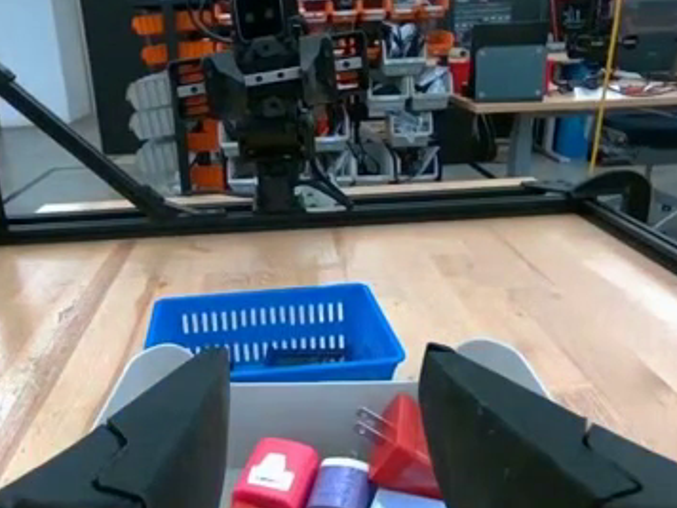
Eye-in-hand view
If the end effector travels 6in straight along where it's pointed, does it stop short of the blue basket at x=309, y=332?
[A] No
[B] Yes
B
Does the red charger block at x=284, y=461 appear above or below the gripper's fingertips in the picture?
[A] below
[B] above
A
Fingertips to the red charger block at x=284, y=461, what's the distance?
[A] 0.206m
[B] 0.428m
A
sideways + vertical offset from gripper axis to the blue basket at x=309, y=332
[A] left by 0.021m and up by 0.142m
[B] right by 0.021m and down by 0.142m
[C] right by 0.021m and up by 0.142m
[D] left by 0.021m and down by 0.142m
B
